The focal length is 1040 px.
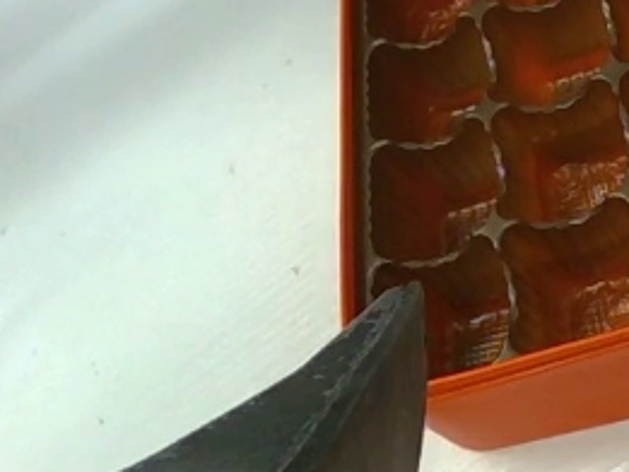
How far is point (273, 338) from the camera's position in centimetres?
40.2

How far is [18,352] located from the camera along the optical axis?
18.62 inches

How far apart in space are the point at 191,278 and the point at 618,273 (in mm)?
184

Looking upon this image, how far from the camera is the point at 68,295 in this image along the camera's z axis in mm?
472

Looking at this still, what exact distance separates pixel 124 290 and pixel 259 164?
7.5cm

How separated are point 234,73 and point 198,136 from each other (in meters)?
0.032

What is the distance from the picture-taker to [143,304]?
1.461 feet

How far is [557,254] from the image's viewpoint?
0.320 m

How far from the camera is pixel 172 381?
41.9 cm

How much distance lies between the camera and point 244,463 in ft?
0.290

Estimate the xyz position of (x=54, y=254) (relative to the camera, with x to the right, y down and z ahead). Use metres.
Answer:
(-0.108, 0.007, 0.488)

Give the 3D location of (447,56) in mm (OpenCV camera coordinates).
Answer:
(46, -63, 361)

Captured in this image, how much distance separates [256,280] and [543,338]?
134mm

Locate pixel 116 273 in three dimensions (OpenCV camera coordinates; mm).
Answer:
(-78, 15, 462)

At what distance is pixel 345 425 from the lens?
97 mm

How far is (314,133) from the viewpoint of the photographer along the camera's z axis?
1.429 feet
